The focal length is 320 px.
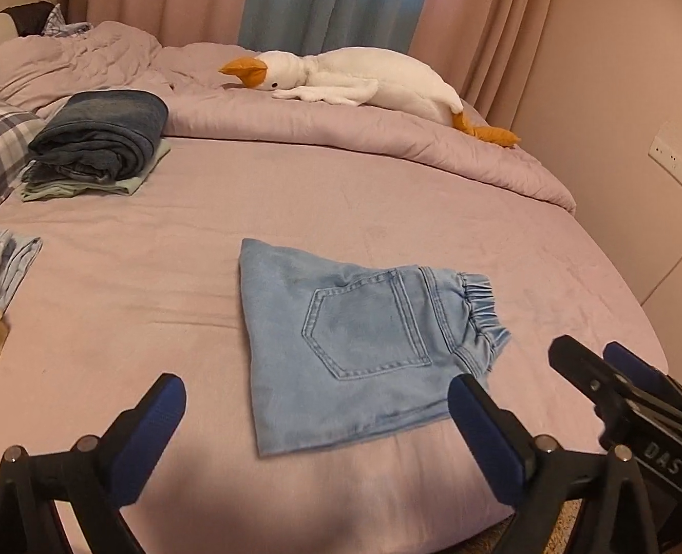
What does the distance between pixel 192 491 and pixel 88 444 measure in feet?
0.519

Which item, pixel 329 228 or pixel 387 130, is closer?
pixel 329 228

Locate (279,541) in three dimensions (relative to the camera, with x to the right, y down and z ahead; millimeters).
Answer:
(-39, 182, 159)

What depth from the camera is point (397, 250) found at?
435 millimetres

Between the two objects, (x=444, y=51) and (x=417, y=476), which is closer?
(x=417, y=476)

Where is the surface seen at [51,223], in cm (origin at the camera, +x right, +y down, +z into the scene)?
(-41.2, -8.4, 30.7)

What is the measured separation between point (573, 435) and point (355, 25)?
1.542m

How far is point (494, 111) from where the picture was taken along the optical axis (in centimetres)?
149.5

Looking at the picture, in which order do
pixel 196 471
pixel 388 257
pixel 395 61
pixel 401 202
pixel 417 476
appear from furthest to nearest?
pixel 395 61 → pixel 401 202 → pixel 388 257 → pixel 417 476 → pixel 196 471

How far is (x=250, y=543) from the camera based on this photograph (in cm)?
15.3

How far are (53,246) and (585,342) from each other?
31.48 inches

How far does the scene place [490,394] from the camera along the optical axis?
11.55 inches

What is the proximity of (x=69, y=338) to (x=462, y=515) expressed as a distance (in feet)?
1.286

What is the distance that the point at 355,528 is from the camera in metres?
0.178

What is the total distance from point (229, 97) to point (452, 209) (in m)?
0.523

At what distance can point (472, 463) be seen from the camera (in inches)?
9.19

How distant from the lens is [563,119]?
46.91 inches

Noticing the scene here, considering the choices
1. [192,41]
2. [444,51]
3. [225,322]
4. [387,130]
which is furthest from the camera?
[444,51]

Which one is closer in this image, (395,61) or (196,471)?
(196,471)

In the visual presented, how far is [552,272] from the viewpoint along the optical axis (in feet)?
1.734

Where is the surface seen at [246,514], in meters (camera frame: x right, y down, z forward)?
(-0.063, 0.165, 0.168)

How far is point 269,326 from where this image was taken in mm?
260

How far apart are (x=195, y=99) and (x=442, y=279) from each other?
0.596 meters
